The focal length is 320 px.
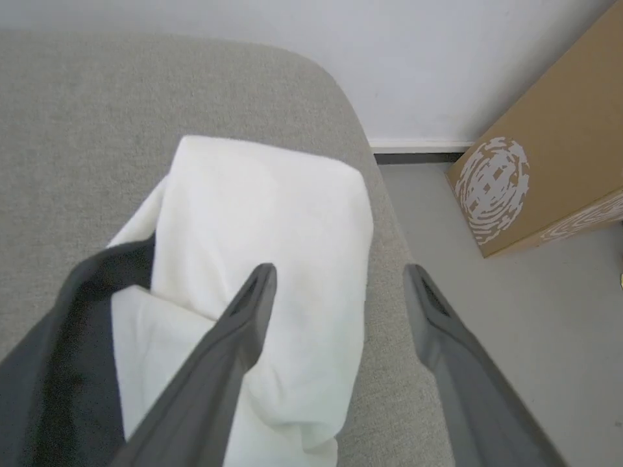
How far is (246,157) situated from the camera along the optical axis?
0.165 meters

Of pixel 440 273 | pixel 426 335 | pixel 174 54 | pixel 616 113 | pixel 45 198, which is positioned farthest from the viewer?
pixel 440 273

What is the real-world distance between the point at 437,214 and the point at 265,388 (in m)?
0.662

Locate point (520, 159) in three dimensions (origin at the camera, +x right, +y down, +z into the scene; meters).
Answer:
(0.399, -0.143, 0.576)

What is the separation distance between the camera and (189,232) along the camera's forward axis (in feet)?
0.488

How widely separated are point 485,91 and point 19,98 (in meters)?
0.708

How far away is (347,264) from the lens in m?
0.155

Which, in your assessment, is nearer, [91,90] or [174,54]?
[91,90]

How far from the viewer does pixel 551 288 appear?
2.264 feet

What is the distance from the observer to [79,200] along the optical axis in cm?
21.0

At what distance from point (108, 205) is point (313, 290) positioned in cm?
15.0

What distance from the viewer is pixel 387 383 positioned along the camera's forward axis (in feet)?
0.684

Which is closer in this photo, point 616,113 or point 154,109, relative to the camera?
point 154,109

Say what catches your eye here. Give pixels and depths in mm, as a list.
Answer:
- white round swirl prints [492,189]: 640 mm
- brown cardboard box [583,130]: 461 mm

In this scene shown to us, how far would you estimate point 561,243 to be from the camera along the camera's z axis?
0.751m

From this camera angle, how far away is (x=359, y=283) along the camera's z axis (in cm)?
15.5

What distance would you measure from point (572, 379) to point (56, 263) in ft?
2.806

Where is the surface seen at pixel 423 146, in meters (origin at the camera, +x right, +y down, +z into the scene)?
(0.260, -0.202, 0.724)
